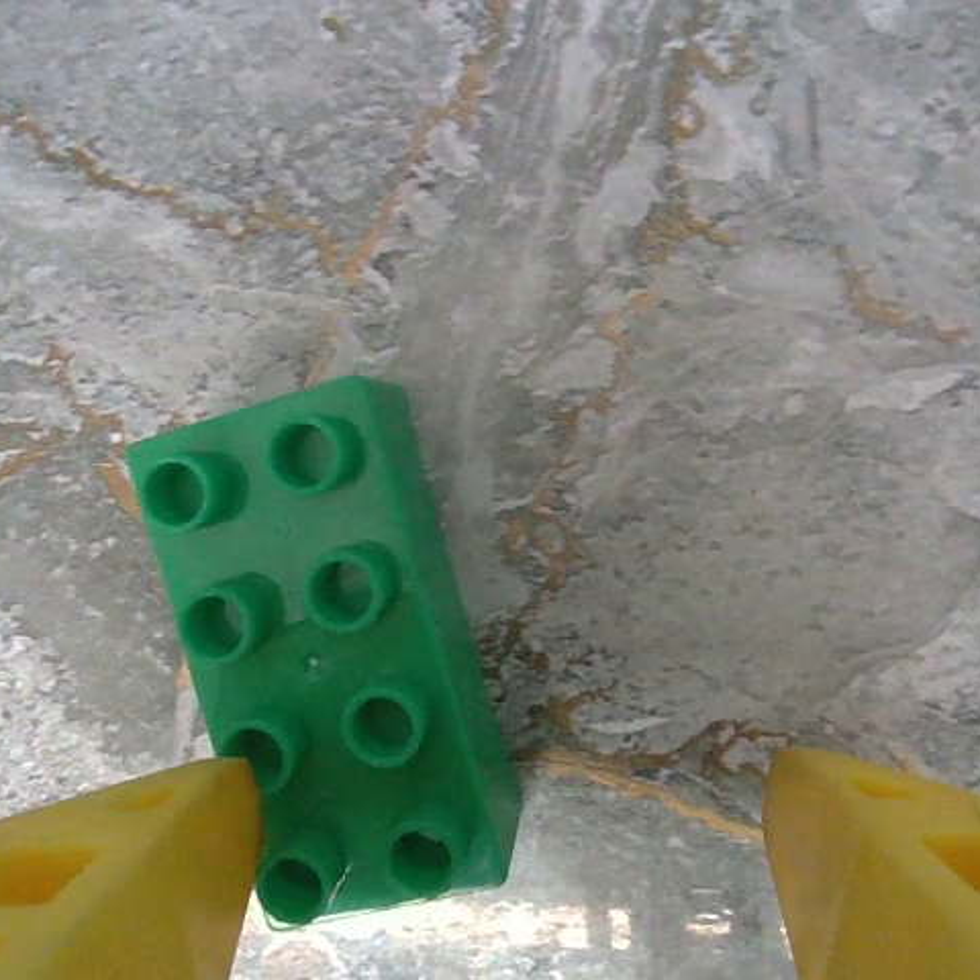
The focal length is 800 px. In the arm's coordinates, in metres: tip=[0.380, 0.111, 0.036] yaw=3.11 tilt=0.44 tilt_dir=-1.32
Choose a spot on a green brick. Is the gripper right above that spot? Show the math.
Green brick: pixel (288, 511)
Where the gripper would land: (521, 763)
Gap right in the picture ~ -0.026 m
Gap up in the picture ~ 0.033 m
Picture right, in the arm's axes = (cos(yaw), sin(yaw)) = (cos(3.11), sin(3.11)) = (-1.000, 0.032)
Picture up, in the arm's axes = (-sin(yaw), cos(yaw)) = (-0.032, -1.000)
Move = gap right * picture right + gap up * picture up = -0.026 * (-1.000, 0.032) + 0.033 * (-0.032, -1.000) = (0.025, -0.034) m
New position = tip + move = (0.380, 0.111) + (0.025, -0.034) = (0.405, 0.077) m
Distance to move = sqrt(0.025**2 + (-0.034)**2) = 0.042 m
Lined up (within 0.02 m)? 0.042 >= 0.02, so no
